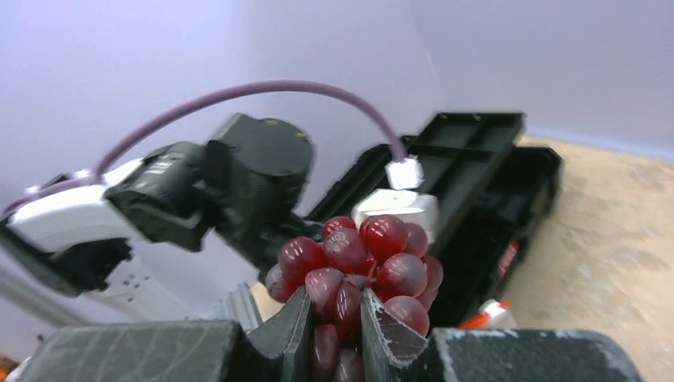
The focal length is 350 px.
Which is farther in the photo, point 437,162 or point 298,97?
point 298,97

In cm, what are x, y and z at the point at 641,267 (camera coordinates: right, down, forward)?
(39.4, 9.5, 45.0)

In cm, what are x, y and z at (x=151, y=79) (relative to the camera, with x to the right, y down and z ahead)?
(-37.2, -22.6, 66.4)

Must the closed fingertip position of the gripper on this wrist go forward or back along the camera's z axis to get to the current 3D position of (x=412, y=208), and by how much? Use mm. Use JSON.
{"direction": "forward", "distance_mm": 72}

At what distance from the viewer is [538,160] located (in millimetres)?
550

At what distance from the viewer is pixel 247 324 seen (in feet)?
2.521

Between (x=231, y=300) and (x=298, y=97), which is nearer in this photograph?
(x=298, y=97)

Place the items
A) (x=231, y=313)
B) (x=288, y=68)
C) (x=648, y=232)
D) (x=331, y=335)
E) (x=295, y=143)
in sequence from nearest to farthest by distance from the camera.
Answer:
(x=331, y=335) → (x=295, y=143) → (x=648, y=232) → (x=288, y=68) → (x=231, y=313)

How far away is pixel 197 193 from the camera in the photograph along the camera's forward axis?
0.853ft

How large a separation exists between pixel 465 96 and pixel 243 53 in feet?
1.803

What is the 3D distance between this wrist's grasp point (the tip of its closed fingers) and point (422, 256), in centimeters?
4.6

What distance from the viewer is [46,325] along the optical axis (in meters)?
0.702

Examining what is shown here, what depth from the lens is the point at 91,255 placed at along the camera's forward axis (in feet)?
1.383

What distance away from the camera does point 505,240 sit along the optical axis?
0.462 metres

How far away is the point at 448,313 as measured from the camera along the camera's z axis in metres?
0.504

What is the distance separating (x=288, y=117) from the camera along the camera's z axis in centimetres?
80.1

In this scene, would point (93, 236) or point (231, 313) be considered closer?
point (93, 236)

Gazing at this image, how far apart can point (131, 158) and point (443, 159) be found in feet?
1.969

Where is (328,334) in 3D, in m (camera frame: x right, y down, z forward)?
(-0.005, 0.044, 0.109)

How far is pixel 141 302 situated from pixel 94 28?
0.490m

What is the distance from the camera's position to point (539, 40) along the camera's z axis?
0.613 metres

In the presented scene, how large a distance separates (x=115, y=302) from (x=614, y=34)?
801mm

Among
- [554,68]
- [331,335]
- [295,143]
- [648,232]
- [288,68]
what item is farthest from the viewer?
[288,68]

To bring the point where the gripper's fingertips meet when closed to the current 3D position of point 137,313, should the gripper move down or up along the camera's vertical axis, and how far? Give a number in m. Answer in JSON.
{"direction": "down", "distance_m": 0.123}

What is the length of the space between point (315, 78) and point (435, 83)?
34.5 centimetres

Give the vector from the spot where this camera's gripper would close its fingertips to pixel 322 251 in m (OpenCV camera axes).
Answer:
(-0.007, -0.012, 0.003)

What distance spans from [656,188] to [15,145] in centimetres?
106.7
